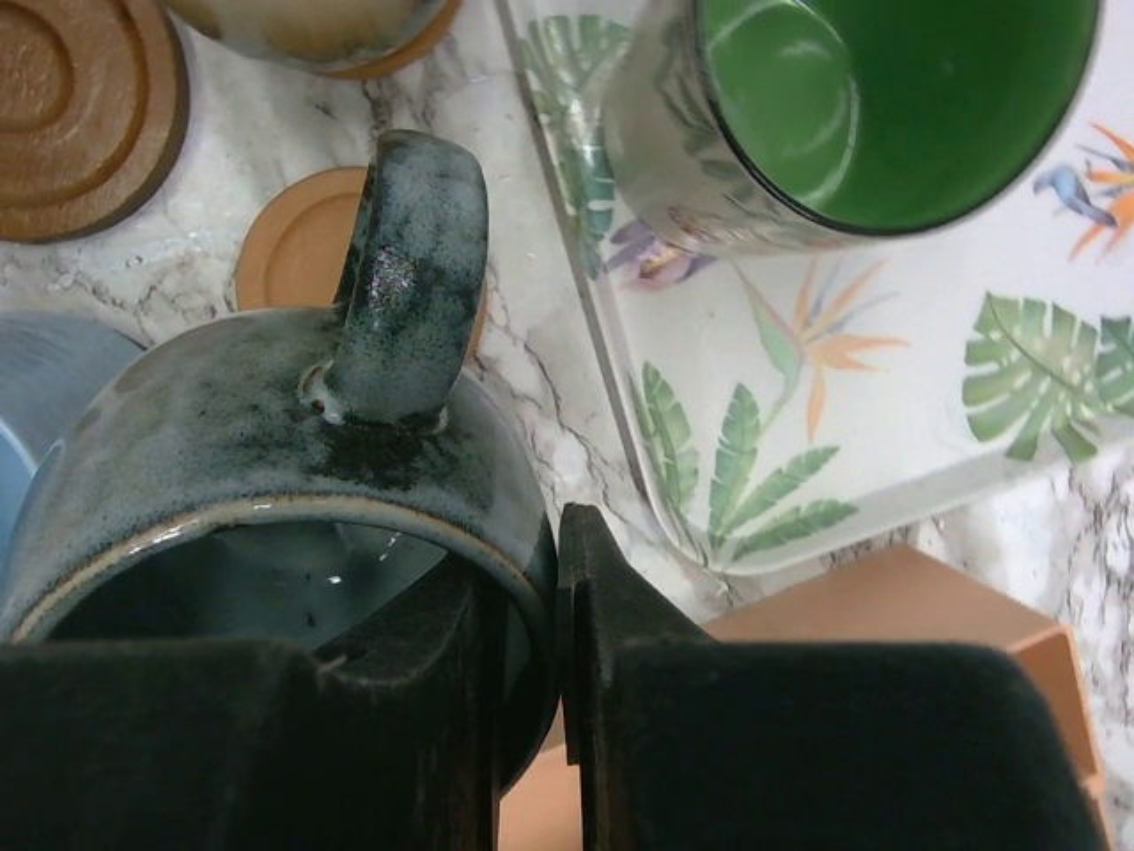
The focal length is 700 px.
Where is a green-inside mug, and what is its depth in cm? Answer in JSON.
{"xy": [773, 124], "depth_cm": 26.0}
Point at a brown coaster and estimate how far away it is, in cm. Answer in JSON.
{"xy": [93, 70], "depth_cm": 22.9}
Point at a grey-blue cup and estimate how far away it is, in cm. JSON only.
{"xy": [286, 461], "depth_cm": 9.1}
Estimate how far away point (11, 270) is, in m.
0.244
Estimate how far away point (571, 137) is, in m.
0.259
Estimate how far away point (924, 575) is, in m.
0.284
